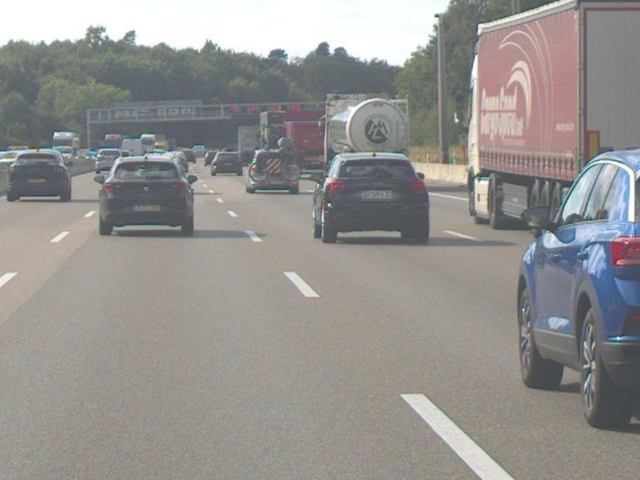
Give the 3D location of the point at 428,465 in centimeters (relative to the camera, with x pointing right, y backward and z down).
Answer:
(52, -1346, 109)

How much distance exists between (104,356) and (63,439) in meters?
5.58

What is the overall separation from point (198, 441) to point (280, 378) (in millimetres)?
4387

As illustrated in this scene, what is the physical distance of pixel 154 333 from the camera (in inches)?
903

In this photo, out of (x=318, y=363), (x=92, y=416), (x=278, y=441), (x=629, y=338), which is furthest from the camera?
(x=318, y=363)

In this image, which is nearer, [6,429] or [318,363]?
[6,429]

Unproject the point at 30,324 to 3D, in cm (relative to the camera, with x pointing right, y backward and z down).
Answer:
(-255, -2427, 74)

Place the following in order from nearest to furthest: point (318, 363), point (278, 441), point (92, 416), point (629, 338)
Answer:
point (629, 338) < point (278, 441) < point (92, 416) < point (318, 363)

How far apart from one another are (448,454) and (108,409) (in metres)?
3.05

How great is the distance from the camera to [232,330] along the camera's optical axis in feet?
77.1

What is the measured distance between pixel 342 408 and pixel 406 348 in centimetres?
482

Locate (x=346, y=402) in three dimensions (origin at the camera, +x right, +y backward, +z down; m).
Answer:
(0.16, -16.82, 0.98)

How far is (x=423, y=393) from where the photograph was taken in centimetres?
1729

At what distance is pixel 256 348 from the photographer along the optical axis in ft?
69.9

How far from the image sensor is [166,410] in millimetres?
16281

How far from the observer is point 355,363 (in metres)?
19.7

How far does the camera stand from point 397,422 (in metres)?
15.6

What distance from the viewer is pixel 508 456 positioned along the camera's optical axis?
13856 mm

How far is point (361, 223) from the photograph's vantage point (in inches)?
1757

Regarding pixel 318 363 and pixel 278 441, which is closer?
pixel 278 441

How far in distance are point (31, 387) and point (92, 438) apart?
310 centimetres

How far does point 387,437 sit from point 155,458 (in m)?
1.60

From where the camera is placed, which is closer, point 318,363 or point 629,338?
point 629,338
